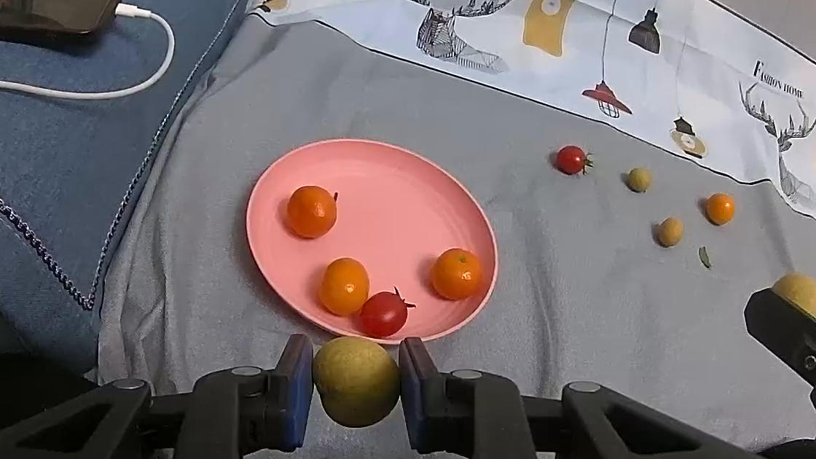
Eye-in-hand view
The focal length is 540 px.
Operator: Now determine: the blue cushion or the small orange @ (310,205), which is farther from the camera?
Robot: The small orange sits farther back.
Operator: is the small orange @ (310,205) thinner than 3 inches across
Reply YES or NO.
Robot: YES
